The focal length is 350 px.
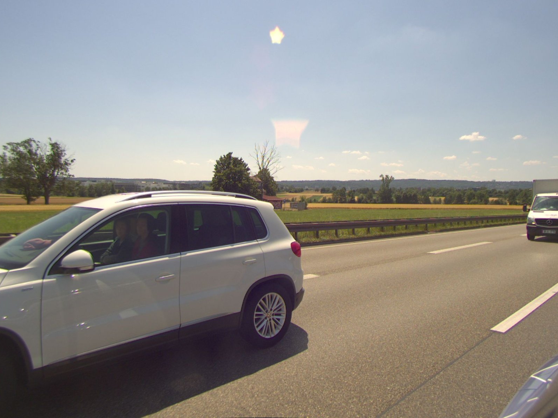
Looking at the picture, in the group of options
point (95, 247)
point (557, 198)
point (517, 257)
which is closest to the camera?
point (95, 247)

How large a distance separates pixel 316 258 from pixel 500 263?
498cm

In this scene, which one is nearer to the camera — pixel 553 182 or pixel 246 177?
pixel 553 182

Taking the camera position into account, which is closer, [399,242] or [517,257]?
[517,257]

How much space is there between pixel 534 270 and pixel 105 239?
942 cm

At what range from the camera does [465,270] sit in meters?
8.49

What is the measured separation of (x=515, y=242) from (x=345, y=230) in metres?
7.10

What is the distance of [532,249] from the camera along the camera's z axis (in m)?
12.6

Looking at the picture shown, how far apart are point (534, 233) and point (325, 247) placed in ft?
38.4

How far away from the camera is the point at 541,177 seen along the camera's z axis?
61.3 feet

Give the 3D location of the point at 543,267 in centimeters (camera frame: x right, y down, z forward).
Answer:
(662, 140, 900)

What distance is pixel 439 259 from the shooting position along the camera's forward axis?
10.1 m

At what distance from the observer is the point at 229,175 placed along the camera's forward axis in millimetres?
79012

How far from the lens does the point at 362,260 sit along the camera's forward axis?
981cm

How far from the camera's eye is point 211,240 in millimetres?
3668

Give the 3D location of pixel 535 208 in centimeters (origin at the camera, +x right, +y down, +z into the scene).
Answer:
(1266, -5, 1772)

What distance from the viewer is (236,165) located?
7573 centimetres

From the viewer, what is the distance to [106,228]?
3898 millimetres

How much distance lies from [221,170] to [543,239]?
6679cm

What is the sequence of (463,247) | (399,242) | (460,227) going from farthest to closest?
(460,227) > (399,242) > (463,247)

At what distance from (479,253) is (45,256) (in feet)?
39.7

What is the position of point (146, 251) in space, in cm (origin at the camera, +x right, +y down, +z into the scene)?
(-168, 52, 433)
